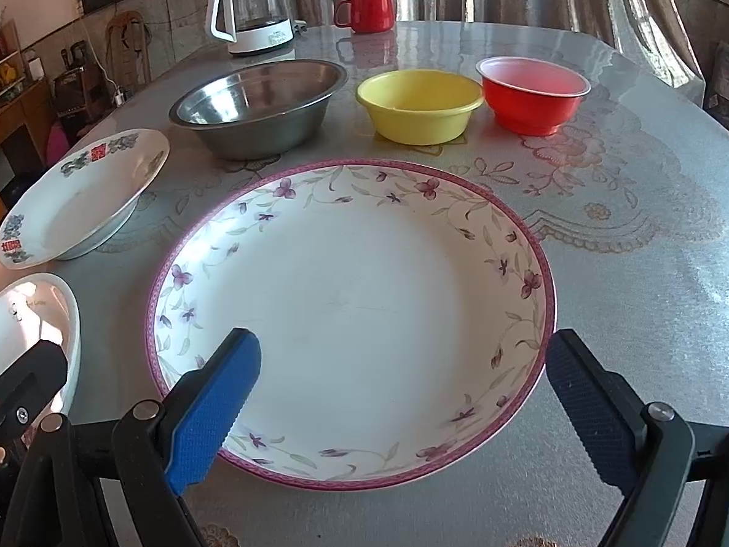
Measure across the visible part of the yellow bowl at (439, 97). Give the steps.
Actual size ≈ 9.2 cm
Edges: (365, 107), (477, 107)
Apparent size = 477 - 365 = 112 px
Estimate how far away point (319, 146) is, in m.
0.331
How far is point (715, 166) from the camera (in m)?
0.310
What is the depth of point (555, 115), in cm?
31.6
